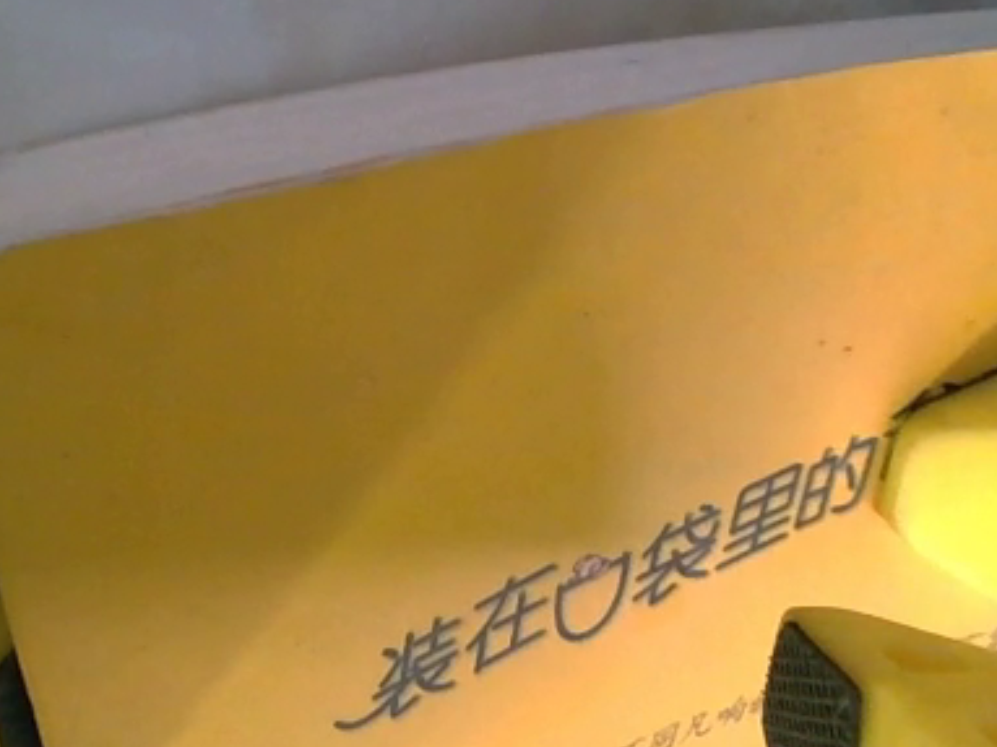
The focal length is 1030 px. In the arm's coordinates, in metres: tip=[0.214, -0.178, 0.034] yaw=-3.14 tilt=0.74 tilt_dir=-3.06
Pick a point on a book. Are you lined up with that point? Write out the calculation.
Book: pixel (425, 420)
Where the gripper would land, going straight down: (426, 653)
Offset right in the picture ≈ -0.002 m
Offset up in the picture ≈ 0.026 m
Picture right, in the arm's axes = (cos(yaw), sin(yaw)) = (cos(-3.14), sin(-3.14)) = (-1.000, -0.002)
Picture up, in the arm's axes = (-sin(yaw), cos(yaw)) = (0.002, -1.000)
Move = offset right × picture right + offset up × picture up = -0.002 × (-1.000, -0.002) + 0.026 × (0.002, -1.000) = (0.002, -0.026) m
New position = tip + move = (0.214, -0.178) + (0.002, -0.026) = (0.216, -0.204) m
Distance to move = √(0.002² + (-0.026)²) = 0.026 m
Lined up (within 0.02 m)? 0.026 ≥ 0.02, so no
